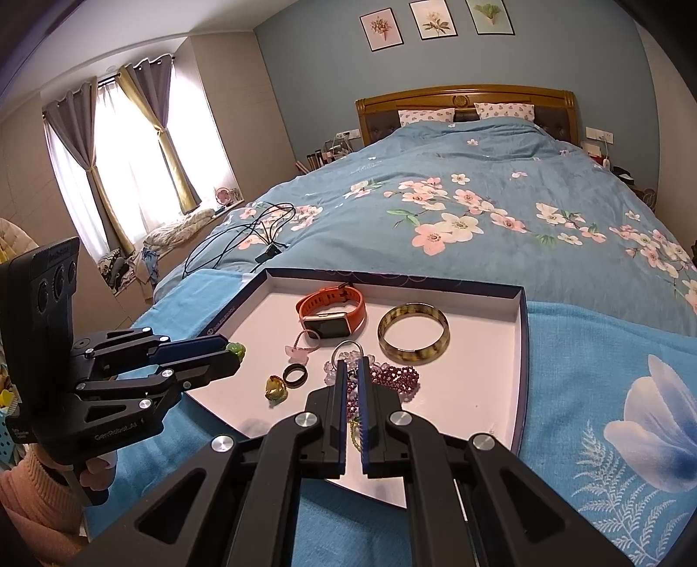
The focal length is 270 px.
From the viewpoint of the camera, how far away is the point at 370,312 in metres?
0.265

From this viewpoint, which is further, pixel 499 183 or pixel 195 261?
pixel 195 261

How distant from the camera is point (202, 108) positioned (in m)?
1.695

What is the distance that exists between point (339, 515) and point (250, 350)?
0.622ft

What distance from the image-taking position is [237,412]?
20.7cm

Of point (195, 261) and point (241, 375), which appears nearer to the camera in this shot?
point (241, 375)

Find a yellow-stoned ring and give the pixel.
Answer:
(275, 388)

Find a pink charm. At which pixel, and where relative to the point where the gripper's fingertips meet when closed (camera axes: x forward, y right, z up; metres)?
(299,354), offset (0.107, -0.047, -0.011)

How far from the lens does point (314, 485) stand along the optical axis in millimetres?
148

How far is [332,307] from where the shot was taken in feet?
0.942

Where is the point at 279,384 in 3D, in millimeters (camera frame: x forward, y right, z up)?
(211, -59, -69)

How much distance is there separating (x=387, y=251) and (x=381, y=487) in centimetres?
39.1

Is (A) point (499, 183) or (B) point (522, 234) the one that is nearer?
(B) point (522, 234)

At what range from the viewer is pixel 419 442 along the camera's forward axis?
67 mm

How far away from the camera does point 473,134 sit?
51.14 inches

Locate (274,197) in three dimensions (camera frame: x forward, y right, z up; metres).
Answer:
(1.114, -0.343, 0.474)

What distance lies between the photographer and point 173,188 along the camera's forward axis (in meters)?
1.959

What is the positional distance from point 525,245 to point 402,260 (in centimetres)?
23.5

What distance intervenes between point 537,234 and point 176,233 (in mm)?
2281
